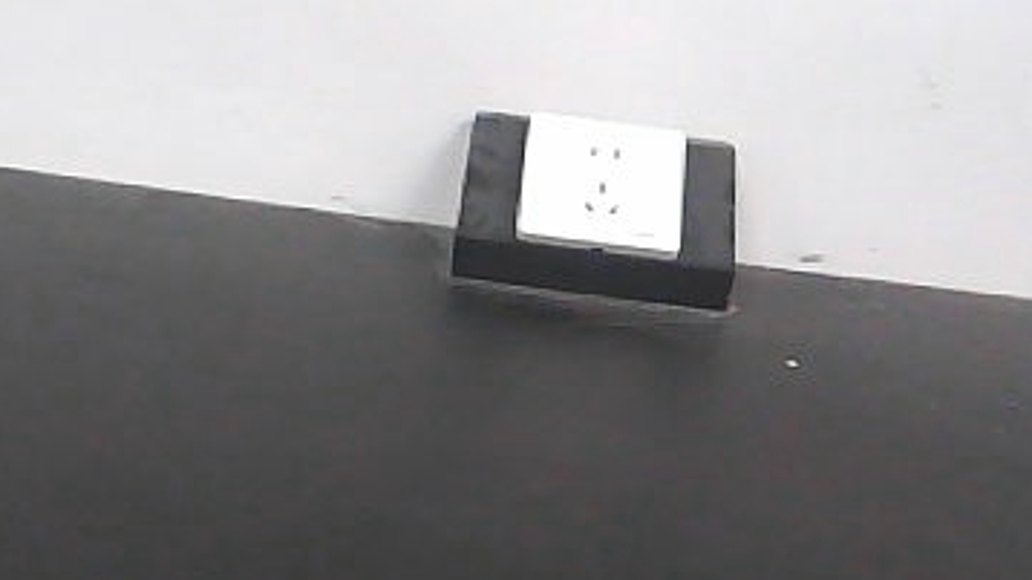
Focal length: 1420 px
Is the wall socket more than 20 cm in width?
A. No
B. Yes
A.
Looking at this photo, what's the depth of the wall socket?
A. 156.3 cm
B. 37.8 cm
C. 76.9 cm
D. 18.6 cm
C.
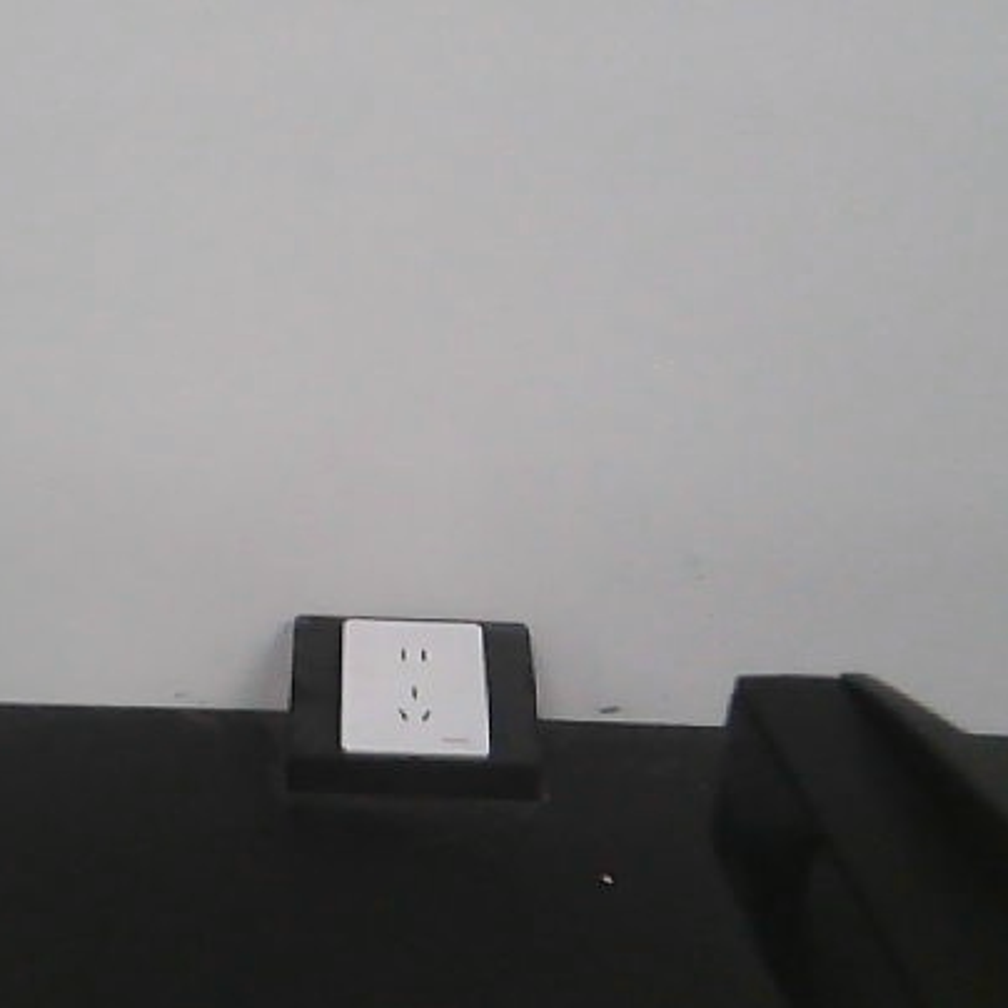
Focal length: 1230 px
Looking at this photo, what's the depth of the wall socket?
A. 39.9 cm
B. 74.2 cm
B.
